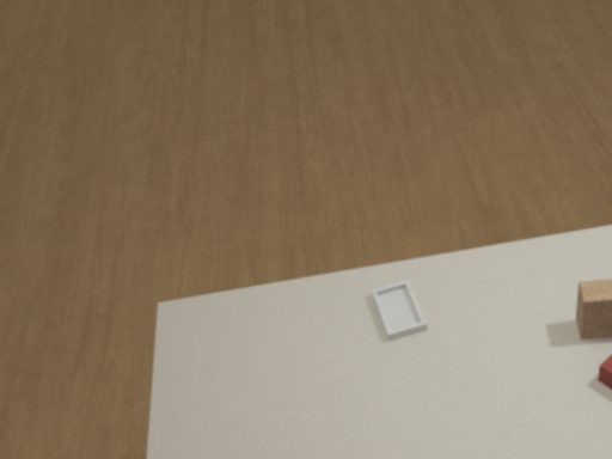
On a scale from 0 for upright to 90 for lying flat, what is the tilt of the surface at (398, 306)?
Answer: 90 deg
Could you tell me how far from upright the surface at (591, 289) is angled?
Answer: 90 deg
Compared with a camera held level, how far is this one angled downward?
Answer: 45 deg
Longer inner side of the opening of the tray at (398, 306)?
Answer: 6.7cm
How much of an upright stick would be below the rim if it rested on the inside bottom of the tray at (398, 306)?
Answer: 0.8cm
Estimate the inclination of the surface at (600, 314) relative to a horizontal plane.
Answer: 90 deg
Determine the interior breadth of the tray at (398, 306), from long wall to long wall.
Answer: 4.0cm
